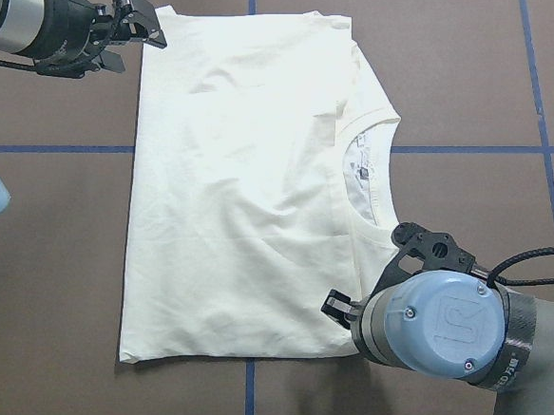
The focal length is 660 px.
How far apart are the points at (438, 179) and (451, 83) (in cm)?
15.3
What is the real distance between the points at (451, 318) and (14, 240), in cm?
59.7
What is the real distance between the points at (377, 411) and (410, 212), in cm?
25.7
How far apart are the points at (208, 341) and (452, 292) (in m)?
0.393
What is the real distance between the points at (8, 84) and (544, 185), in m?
0.750
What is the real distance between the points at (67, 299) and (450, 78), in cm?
60.0
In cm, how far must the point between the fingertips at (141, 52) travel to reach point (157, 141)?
14.6
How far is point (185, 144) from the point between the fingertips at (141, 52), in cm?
15.0
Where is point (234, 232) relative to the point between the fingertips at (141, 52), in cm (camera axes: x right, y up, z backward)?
10.3, -20.7, -7.4
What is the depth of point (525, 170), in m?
0.893
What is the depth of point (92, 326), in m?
0.813
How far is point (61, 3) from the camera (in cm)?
60.9
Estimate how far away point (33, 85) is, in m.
0.931
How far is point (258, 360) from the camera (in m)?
0.794
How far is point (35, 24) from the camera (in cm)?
58.1
